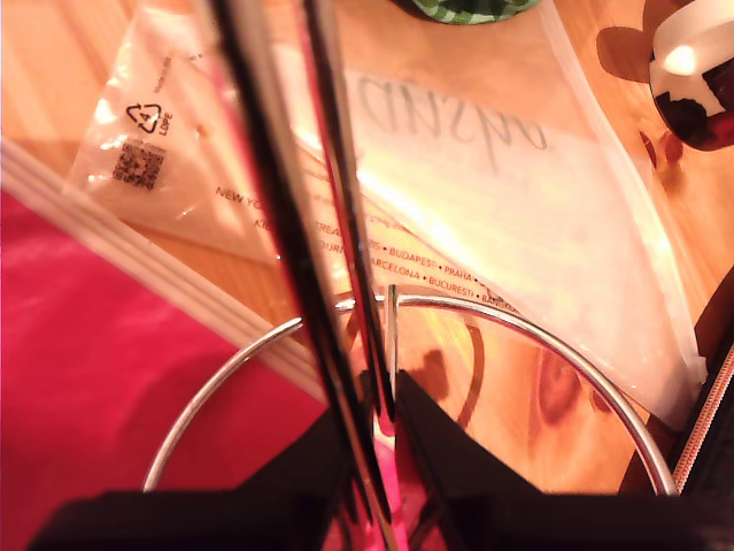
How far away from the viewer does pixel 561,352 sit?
~21.9 centimeters
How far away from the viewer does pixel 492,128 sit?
~21.9 centimeters
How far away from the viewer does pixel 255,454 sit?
~17.0 centimeters
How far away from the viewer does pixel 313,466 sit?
~8.5 centimeters
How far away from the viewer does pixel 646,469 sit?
~22.8 centimeters
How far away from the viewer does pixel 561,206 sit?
~22.7 centimeters
